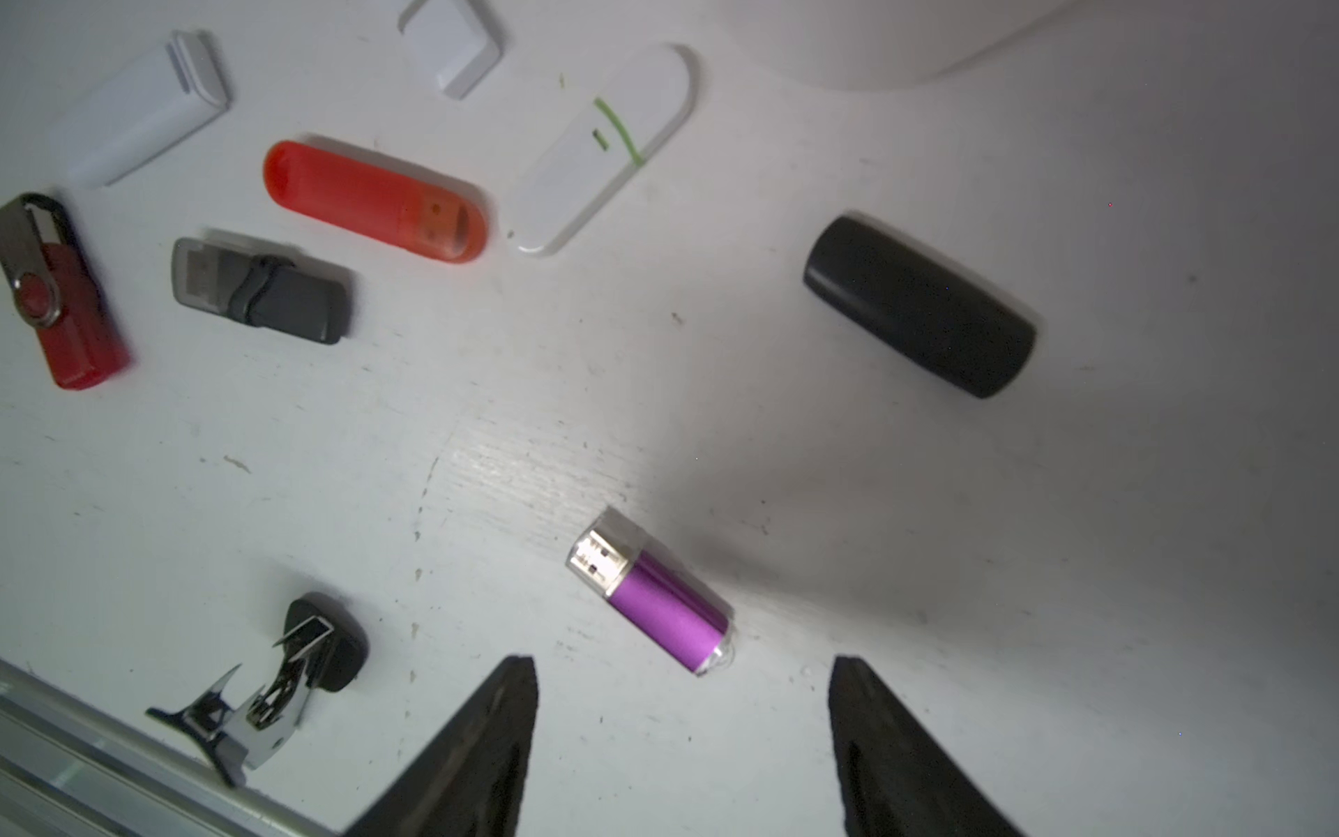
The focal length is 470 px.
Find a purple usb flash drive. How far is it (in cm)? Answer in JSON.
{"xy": [611, 559], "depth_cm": 13.2}
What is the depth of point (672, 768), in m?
0.15
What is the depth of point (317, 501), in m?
0.15
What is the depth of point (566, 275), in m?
0.13
